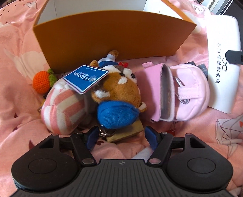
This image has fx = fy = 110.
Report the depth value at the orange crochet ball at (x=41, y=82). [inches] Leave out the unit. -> 6.1
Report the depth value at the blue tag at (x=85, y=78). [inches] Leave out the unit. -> 4.8
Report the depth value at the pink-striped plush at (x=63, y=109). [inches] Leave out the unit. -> 4.4
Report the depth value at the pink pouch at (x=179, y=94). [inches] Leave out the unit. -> 5.1
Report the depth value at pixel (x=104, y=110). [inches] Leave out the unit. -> 4.6
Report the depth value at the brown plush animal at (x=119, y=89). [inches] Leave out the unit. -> 4.7
